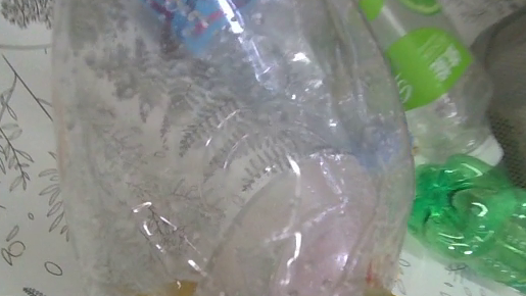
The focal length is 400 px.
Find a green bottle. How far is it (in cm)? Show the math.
Location: (480, 222)
Edge pixels: (477, 272), (518, 188)
Span in the image = √((518 − 477)² + (272 − 188)²) = 93 px
Actual span ≈ 5.6 cm
Distance from the camera = focal length × actual span / span in the image = 400 × 5.6 / 93 = 24.1 cm
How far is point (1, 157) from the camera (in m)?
0.17
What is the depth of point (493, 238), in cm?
22.3
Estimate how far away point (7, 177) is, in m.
0.17
